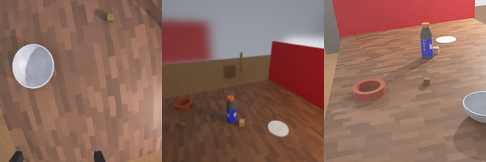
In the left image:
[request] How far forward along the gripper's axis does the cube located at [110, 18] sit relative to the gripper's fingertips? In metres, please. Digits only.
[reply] 0.250
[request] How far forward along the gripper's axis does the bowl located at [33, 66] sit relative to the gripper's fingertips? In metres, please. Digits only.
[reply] 0.269
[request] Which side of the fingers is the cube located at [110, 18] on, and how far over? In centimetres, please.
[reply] right 11.7
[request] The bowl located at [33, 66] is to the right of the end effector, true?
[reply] No.
